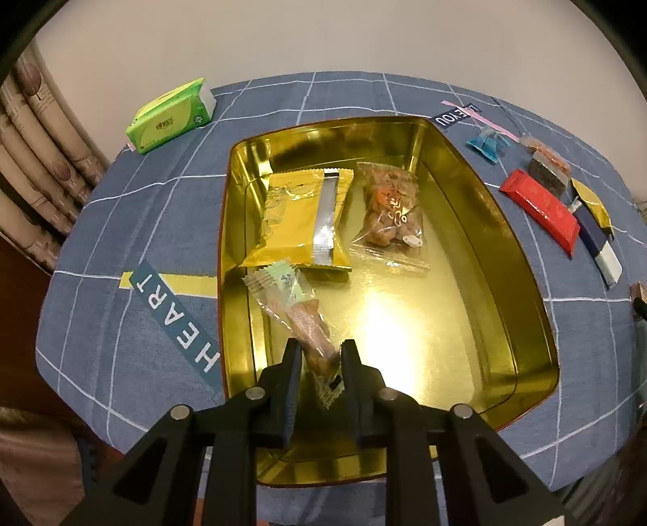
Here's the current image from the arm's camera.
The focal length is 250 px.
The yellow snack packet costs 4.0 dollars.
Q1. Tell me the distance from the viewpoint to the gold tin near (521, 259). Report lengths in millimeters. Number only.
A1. 113

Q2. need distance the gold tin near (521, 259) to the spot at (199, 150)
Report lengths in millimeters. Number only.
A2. 345

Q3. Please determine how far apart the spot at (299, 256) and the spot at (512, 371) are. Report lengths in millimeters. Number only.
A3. 171

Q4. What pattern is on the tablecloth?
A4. White lines forming a grid, with printed words

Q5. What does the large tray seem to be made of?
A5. It seems to be made of shiny metal.

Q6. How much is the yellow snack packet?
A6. The yellow snack packet costs 4.0 dollars.

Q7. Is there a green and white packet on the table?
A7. Yes, a green and white packet is at the table's upper left edge.

